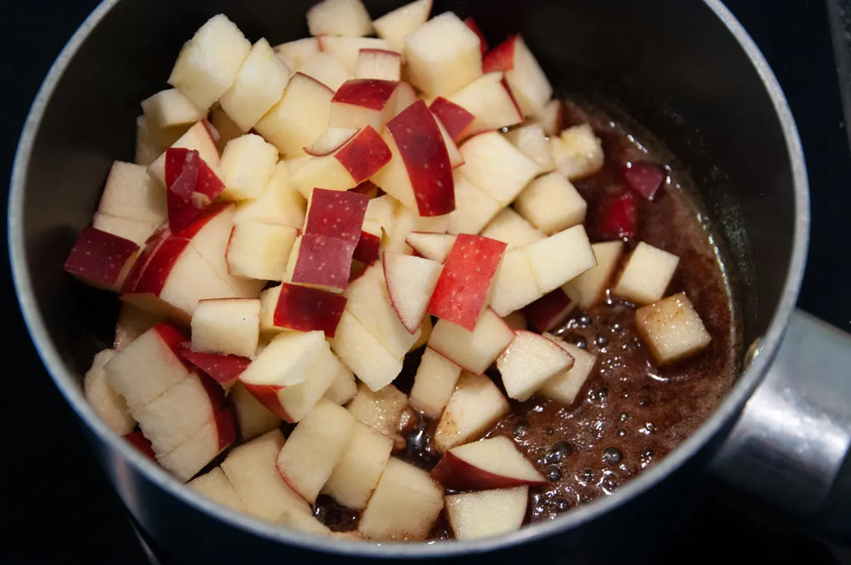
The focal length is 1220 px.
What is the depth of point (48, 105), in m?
0.253
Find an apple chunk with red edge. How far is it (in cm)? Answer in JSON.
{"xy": [418, 162], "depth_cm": 26.9}
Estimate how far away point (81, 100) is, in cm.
26.5
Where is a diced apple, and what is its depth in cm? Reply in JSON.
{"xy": [486, 466], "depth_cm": 25.9}
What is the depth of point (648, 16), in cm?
28.9
